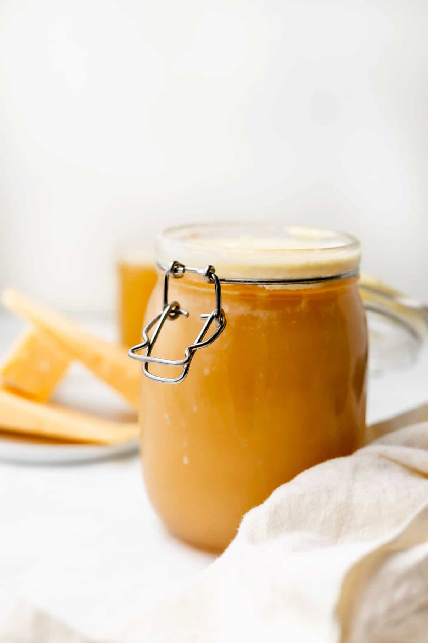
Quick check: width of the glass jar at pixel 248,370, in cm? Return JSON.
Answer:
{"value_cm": 10.4}
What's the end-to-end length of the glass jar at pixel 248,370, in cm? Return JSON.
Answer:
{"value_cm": 15.0}
